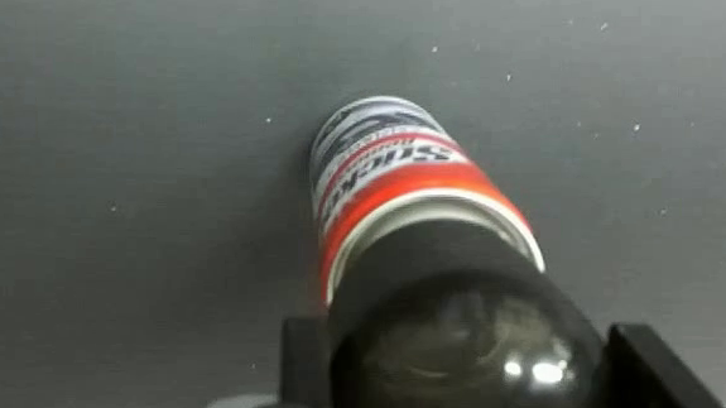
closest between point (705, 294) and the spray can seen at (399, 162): spray can seen at (399, 162)
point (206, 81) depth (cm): 34
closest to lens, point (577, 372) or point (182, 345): point (577, 372)
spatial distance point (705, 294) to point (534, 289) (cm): 24
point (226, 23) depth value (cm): 33
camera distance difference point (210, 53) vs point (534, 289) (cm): 18
